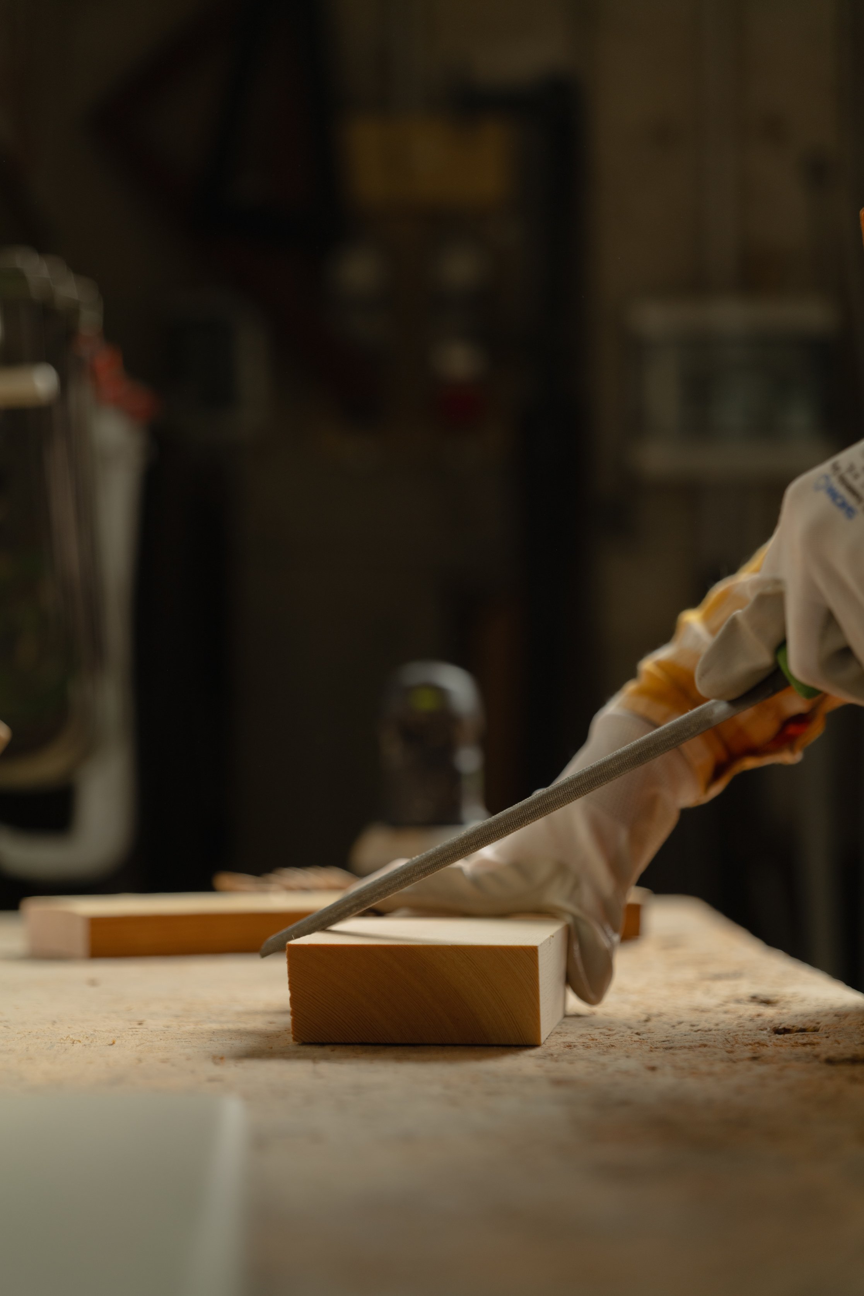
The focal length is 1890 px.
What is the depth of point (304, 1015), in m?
0.742
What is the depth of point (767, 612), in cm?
75.1
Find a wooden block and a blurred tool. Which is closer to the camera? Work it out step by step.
Wooden block: at (161, 923), depth ≈ 102.4 cm
Blurred tool: at (533, 808), depth ≈ 75.3 cm
Comparison: 75.3 < 102.4
Answer: blurred tool
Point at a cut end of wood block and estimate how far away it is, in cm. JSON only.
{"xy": [427, 980], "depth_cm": 73.1}
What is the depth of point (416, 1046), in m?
0.739
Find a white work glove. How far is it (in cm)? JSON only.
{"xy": [573, 857], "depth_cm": 80.9}
